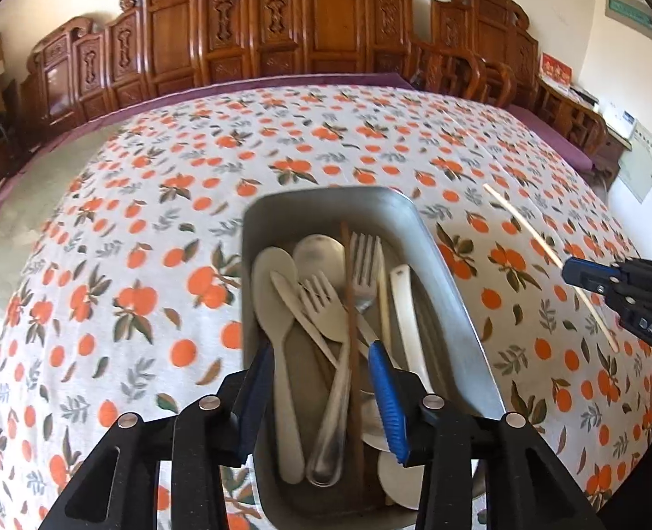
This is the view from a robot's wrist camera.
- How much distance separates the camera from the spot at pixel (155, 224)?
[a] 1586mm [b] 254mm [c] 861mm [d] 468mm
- [b]
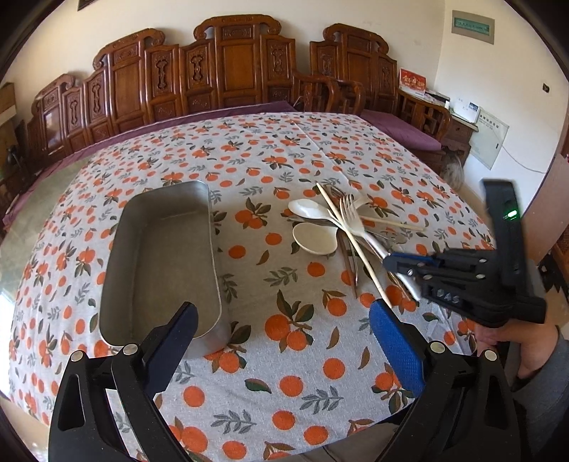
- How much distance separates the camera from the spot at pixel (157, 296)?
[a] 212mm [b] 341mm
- [a]
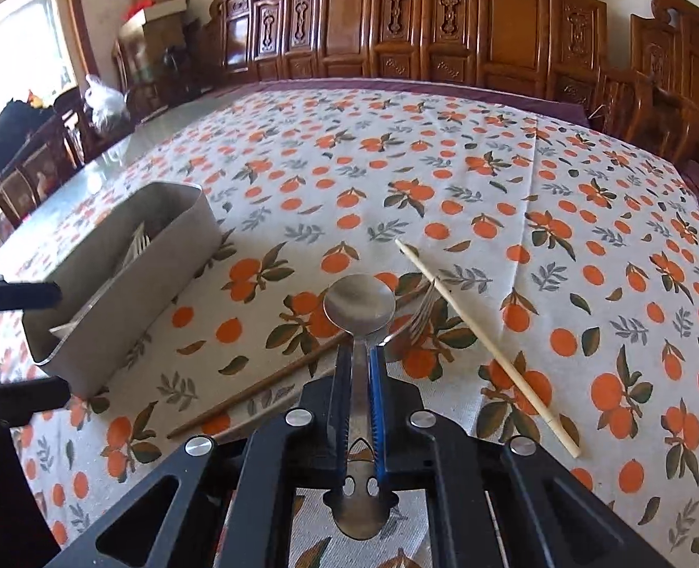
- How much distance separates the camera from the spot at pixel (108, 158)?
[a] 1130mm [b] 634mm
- [b]
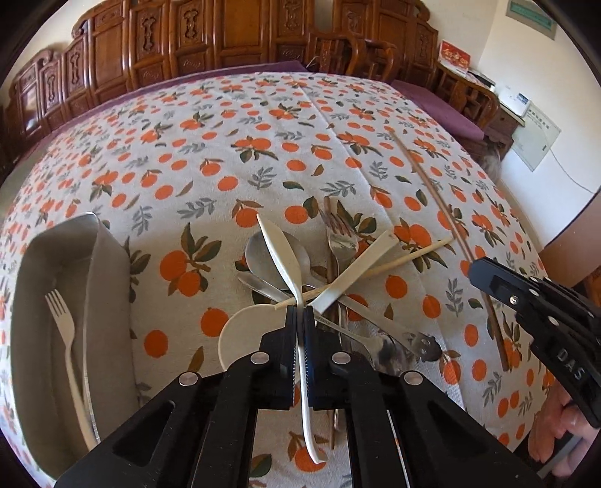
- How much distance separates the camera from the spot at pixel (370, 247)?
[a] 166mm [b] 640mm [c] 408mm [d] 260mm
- [a]
